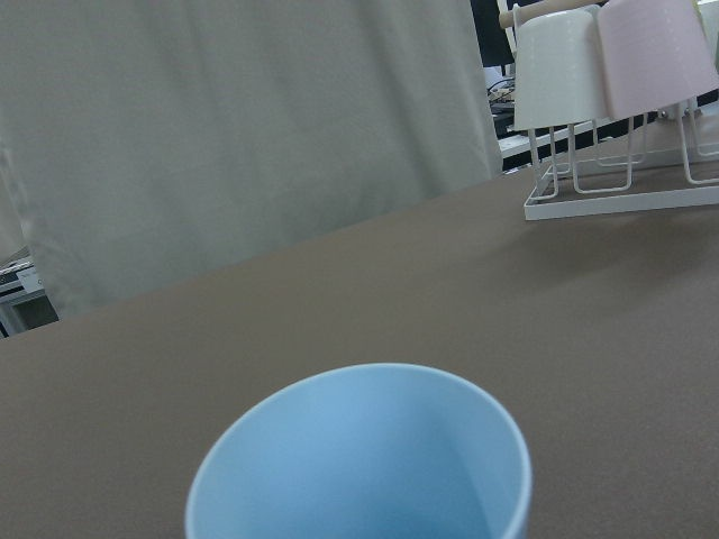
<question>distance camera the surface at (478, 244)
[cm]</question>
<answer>approx. 45.3 cm</answer>
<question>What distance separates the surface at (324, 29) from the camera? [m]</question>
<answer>approx. 1.078 m</answer>
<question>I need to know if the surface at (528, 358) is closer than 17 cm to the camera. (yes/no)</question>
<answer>no</answer>
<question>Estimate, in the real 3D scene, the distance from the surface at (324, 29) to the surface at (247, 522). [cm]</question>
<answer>approx. 109.8 cm</answer>
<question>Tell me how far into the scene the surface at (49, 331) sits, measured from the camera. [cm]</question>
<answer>approx. 55.6 cm</answer>
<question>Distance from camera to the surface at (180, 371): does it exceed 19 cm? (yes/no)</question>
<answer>yes</answer>
